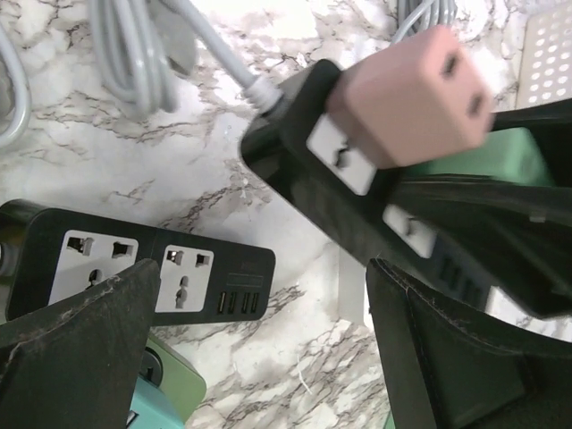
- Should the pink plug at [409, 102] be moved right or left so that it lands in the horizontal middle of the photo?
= left
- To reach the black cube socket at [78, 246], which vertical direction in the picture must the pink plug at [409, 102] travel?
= down
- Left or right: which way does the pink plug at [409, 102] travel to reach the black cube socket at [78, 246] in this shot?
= left
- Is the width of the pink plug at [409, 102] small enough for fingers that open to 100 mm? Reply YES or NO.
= YES
